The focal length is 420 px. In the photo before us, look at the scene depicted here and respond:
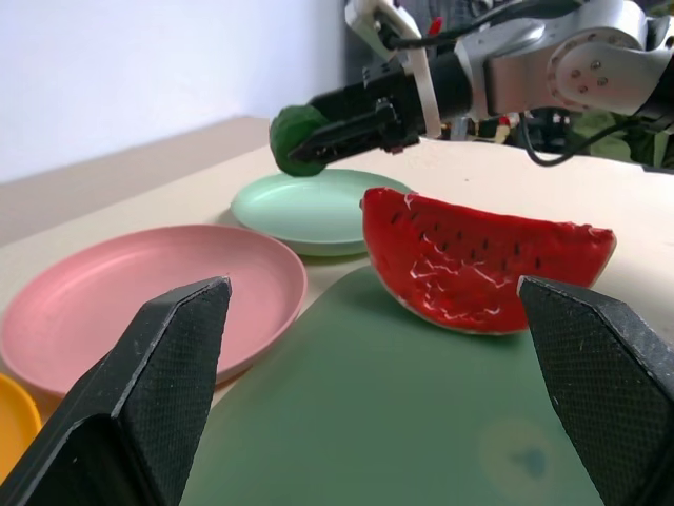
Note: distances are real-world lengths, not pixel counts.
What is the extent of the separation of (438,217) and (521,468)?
0.507 ft

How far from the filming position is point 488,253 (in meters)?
0.273

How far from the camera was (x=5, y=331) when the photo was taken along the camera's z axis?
0.259 meters

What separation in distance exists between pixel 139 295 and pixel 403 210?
0.207m

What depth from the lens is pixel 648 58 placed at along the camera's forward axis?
0.243m

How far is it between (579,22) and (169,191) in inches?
17.70

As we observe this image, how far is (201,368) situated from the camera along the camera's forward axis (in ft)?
0.269

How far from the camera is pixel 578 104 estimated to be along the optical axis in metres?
0.271

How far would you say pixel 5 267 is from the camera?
0.354 metres

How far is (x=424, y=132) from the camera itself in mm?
301

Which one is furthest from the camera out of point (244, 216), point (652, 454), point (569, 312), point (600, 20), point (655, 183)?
point (655, 183)

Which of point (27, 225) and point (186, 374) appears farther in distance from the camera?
point (27, 225)

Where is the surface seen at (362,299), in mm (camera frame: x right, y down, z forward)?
(18, 33, 304)

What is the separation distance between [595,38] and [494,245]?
5.32 inches

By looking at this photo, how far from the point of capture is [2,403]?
0.705 feet

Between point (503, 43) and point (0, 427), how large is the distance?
36.0 cm

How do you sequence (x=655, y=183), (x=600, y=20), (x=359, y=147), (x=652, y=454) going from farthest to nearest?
(x=655, y=183)
(x=359, y=147)
(x=600, y=20)
(x=652, y=454)

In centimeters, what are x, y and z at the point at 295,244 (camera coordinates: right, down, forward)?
(-3.6, -0.9, 35.6)

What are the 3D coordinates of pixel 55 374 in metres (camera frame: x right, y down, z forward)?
(-0.159, 0.068, 0.232)

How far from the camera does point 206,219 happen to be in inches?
17.34

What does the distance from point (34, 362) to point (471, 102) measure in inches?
12.66

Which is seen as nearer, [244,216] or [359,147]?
[359,147]

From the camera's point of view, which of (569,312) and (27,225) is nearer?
(569,312)
